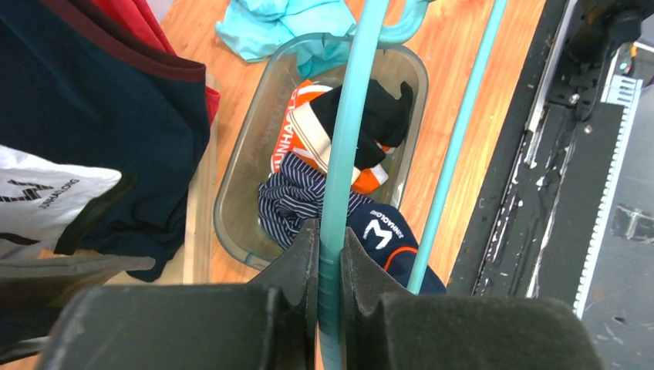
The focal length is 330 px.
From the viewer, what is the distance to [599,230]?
0.45 meters

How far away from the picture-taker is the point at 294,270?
9.0 centimetres

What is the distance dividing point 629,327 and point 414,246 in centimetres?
29.0

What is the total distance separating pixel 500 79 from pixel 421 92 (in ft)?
0.56

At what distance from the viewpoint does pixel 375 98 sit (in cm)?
45.7

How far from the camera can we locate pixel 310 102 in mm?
453

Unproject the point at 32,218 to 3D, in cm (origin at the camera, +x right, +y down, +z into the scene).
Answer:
(-27.1, 2.7, 29.6)

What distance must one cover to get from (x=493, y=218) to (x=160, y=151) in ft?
1.59

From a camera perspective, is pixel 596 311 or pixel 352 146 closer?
pixel 352 146

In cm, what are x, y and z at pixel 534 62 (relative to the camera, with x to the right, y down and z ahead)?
(32.5, -20.3, 53.3)

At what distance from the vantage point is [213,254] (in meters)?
0.54

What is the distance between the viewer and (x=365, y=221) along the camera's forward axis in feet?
1.35

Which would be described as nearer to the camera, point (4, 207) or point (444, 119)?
point (4, 207)

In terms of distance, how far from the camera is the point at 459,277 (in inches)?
18.68

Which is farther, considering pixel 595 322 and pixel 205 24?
pixel 205 24

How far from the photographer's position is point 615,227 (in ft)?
1.46

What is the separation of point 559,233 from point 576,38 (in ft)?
0.94

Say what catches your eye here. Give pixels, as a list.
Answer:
- hanger (345,138)
